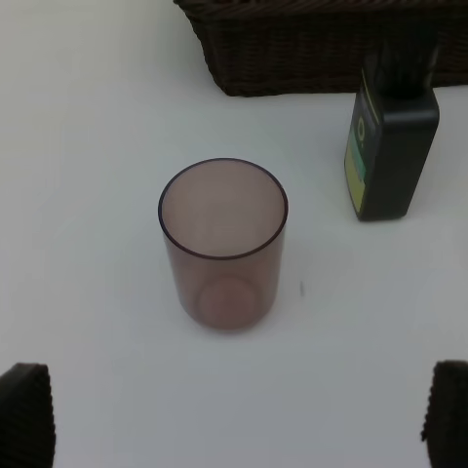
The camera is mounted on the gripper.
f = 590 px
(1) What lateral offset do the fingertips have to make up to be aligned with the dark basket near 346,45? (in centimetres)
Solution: Should be 9.7cm to the right.
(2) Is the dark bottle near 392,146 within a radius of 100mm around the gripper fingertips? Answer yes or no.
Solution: no
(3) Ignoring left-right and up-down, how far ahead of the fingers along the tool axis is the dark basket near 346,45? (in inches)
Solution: 15.7in ahead.
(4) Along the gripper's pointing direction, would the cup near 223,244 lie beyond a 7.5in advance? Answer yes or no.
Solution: yes
